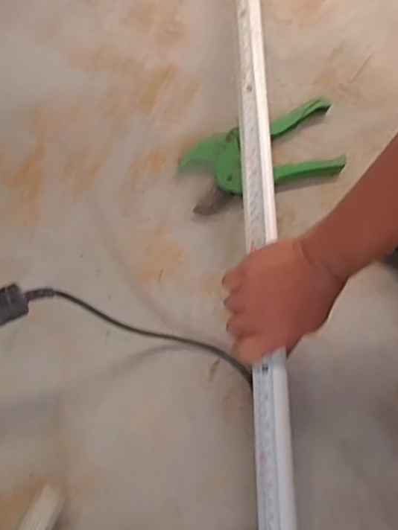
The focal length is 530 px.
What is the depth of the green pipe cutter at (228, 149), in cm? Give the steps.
Edges: (193, 209), (346, 158)
Actual size across the view ≈ 19.6 cm
Apparent size = √((346 − 193)² + (209 − 158)²) = 161 px
Distance = focal length × actual size ÷ apparent size = 530 × 19.6 ÷ 161 = 64.5 cm
